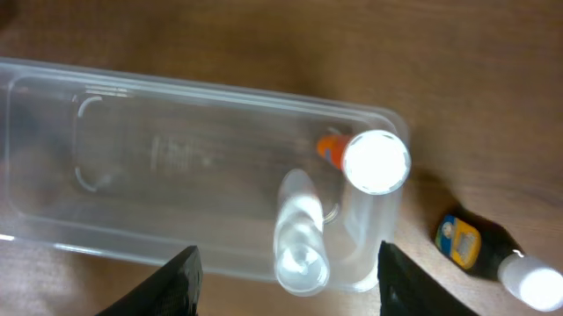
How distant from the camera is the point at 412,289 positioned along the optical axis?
0.229 feet

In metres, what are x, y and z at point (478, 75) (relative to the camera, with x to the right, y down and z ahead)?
(0.199, -0.082, 0.281)

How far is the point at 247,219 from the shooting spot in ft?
1.005

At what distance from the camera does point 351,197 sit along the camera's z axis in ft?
0.984

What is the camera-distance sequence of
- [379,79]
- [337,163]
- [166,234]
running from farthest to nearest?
[166,234] → [379,79] → [337,163]

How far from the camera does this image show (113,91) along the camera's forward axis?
0.296 m

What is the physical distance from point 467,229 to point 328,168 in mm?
136

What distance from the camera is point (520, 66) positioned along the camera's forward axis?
0.914ft

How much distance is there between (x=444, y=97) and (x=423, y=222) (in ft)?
0.428

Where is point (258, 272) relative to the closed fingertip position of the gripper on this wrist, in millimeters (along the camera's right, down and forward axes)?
(-23, 92, 218)

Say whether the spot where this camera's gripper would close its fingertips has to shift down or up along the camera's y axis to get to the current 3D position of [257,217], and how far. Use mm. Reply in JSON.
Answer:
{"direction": "down", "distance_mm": 30}

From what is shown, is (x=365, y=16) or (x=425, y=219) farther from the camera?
(x=425, y=219)

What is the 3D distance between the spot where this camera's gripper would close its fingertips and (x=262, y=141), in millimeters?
209

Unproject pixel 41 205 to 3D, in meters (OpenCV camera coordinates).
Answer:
(-0.263, 0.054, 0.313)

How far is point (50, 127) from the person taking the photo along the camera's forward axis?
303 millimetres

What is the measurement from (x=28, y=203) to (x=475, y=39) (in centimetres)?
50.1

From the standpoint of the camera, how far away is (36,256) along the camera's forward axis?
12.68 inches

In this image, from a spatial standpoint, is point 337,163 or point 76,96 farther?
point 76,96

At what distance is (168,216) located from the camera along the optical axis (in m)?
0.309

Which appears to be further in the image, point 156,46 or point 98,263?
point 98,263

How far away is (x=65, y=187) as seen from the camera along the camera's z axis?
310 mm

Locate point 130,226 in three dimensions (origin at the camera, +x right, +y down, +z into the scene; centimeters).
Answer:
(-16.4, 7.7, 31.3)

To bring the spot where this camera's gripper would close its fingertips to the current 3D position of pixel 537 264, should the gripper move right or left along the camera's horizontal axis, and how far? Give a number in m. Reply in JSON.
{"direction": "right", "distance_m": 0.175}

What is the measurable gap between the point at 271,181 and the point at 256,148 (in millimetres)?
38

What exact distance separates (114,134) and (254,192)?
0.161 metres

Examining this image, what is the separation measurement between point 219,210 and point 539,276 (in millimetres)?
266

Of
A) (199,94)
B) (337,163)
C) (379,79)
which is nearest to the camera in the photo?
(337,163)
